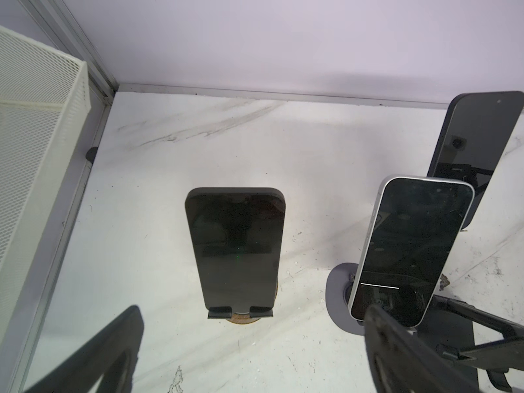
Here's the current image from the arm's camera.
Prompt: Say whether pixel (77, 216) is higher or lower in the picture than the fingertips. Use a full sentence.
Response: Pixel (77, 216) is higher in the picture.

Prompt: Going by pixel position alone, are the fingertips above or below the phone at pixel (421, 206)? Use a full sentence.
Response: The fingertips appear below the phone at pixel (421, 206) in the image.

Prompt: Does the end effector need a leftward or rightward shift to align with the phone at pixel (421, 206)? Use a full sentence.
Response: From the hand's current position, the phone at pixel (421, 206) is to the right.

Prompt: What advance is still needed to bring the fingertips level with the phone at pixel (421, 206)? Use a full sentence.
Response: In the gripper's forward direction, the gap from the tips to the phone at pixel (421, 206) measures 3.9 in.

